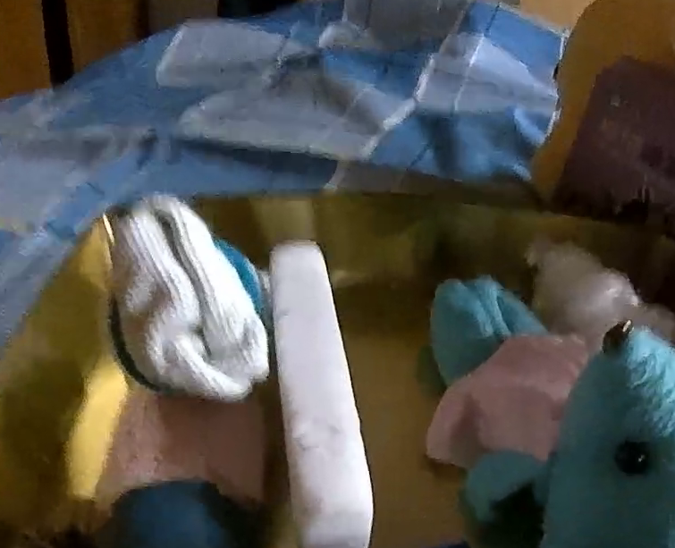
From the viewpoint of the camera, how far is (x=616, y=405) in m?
0.116

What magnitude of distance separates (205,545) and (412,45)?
602mm

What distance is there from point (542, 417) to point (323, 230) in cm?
13.5

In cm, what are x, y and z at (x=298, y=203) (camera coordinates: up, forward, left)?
(3.2, 24.5, 1.8)

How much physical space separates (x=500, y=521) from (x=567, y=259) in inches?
4.79

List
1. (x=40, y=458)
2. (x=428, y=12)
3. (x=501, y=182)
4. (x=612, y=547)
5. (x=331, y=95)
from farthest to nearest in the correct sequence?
(x=428, y=12)
(x=331, y=95)
(x=501, y=182)
(x=40, y=458)
(x=612, y=547)

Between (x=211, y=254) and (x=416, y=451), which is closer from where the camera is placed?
(x=211, y=254)

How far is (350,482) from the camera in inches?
4.61

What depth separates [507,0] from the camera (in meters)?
0.819

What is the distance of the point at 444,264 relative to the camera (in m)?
0.255

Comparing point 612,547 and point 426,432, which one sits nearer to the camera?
point 612,547

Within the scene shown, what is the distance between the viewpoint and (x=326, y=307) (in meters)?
0.161

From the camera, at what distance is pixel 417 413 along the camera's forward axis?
20.3 centimetres

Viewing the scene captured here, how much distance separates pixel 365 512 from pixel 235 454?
48 millimetres

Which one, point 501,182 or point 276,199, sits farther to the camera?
point 501,182

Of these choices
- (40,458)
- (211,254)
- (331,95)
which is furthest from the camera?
(331,95)

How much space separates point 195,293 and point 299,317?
35mm

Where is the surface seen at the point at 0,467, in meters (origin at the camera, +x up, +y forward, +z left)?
(-0.055, 0.146, 0.111)

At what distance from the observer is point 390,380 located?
0.217 m

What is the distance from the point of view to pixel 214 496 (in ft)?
0.445

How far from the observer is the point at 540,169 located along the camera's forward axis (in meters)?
0.347

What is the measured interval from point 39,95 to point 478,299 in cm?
65.3

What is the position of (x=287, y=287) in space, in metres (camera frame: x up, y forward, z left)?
(-0.004, 0.167, 0.015)
